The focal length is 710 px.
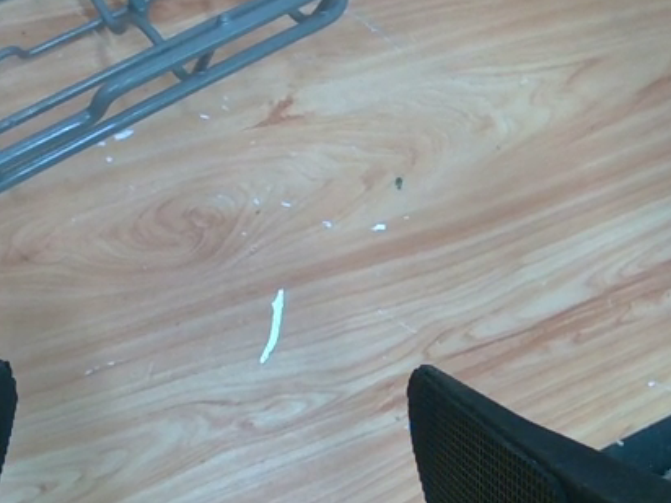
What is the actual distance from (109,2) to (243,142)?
87 mm

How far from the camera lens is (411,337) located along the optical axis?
1.099ft

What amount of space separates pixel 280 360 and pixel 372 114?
12.9 cm

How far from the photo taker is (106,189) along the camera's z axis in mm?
293

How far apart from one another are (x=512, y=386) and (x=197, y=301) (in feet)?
0.517

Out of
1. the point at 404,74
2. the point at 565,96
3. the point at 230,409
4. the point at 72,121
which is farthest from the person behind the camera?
the point at 565,96

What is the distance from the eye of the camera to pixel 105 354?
0.277m

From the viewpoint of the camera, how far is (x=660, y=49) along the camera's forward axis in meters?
0.438

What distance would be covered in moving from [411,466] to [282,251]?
112 millimetres

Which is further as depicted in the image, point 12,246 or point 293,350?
point 293,350

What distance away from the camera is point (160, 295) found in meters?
0.292

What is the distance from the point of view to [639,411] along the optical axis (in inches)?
14.85

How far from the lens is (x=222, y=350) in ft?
0.977

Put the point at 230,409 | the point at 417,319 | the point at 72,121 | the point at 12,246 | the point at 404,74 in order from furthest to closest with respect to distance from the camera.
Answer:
the point at 404,74
the point at 417,319
the point at 230,409
the point at 12,246
the point at 72,121

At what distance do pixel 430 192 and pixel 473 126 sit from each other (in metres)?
0.045

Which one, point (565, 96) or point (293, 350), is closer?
point (293, 350)

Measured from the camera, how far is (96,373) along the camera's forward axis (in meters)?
0.274

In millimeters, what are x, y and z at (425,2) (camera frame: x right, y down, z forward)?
(44, -127, 381)

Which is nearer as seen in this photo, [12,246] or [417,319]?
[12,246]

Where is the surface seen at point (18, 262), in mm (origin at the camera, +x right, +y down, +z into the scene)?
(-129, 4, 271)

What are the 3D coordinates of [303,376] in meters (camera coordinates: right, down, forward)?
(-0.015, 0.055, 0.310)

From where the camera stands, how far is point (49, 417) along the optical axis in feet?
0.863

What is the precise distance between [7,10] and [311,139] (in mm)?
148
